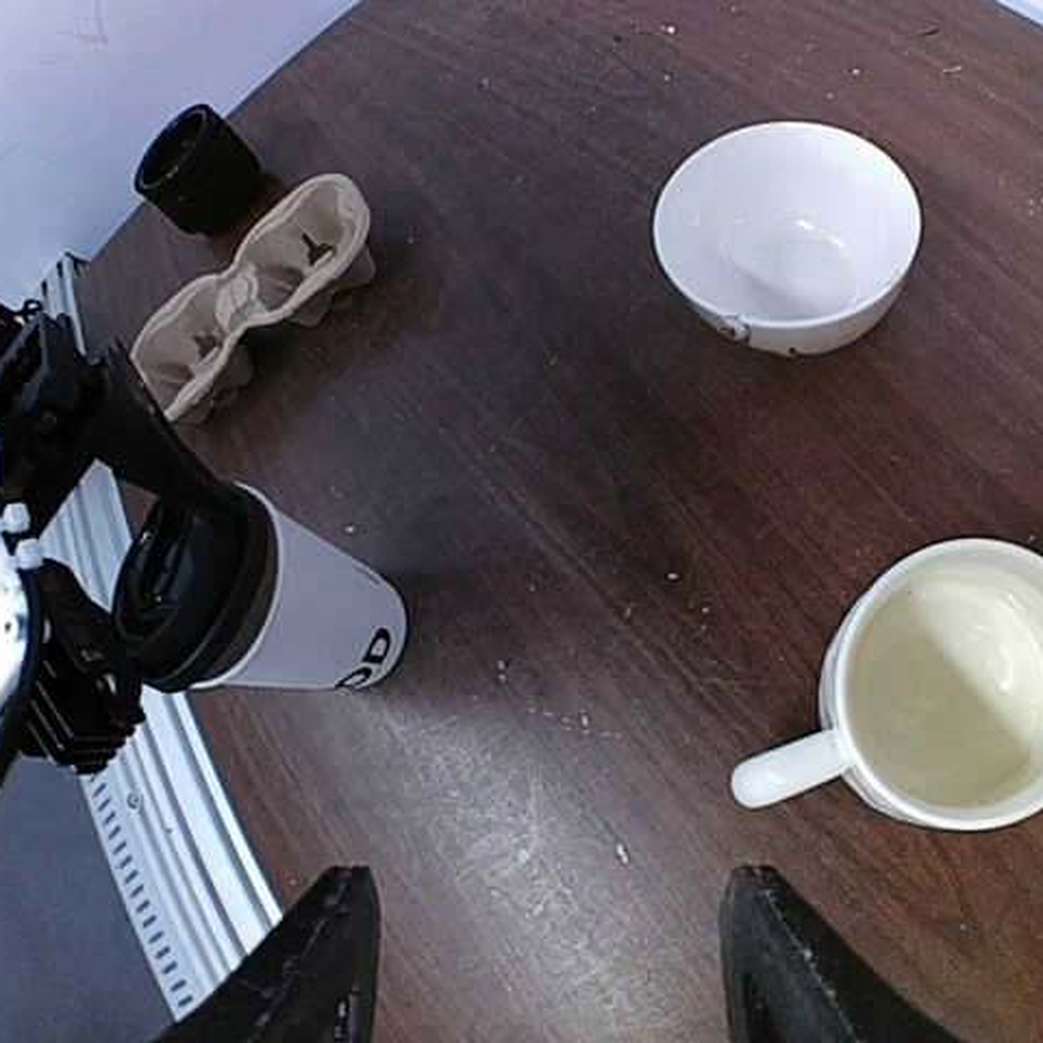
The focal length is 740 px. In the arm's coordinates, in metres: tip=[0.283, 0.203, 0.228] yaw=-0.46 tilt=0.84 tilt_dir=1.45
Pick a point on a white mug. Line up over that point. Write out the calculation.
White mug: pixel (968, 663)
Spot straight below the gripper: (733, 818)
Error right in the image ≈ 0.102 m
Error up in the image ≈ 0.052 m
Image right, in the arm's axes = (cos(yaw), sin(yaw)) = (cos(-0.46), sin(-0.46)) = (0.896, -0.444)
Image up, in the arm's axes = (-sin(yaw), cos(yaw)) = (0.444, 0.896)
Move = error right · image right + error up · image up = 0.102 · (0.896, -0.444) + 0.052 · (0.444, 0.896) = (0.114, 0.001) m
New position = tip + move = (0.283, 0.203) + (0.114, 0.001) = (0.397, 0.204) m
Length of the move = √(0.114² + 0.001²) = 0.114 m
Lined up before moving (within 0.02 m)? 0.114 ≥ 0.02, so no
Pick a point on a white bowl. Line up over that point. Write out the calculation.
White bowl: pixel (789, 222)
Spot straight below the gripper: (733, 818)
Error right in the image ≈ 0.063 m
Error up in the image ≈ 0.269 m
Image right, in the arm's axes = (cos(yaw), sin(yaw)) = (cos(-0.46), sin(-0.46)) = (0.896, -0.444)
Image up, in the arm's axes = (-sin(yaw), cos(yaw)) = (0.444, 0.896)
Move = error right · image right + error up · image up = 0.063 · (0.896, -0.444) + 0.269 · (0.444, 0.896) = (0.176, 0.213) m
New position = tip + move = (0.283, 0.203) + (0.176, 0.213) = (0.459, 0.416) m
Length of the move = √(0.176² + 0.213²) = 0.276 m
Lined up before moving (within 0.02 m)? 0.276 ≥ 0.02, so no
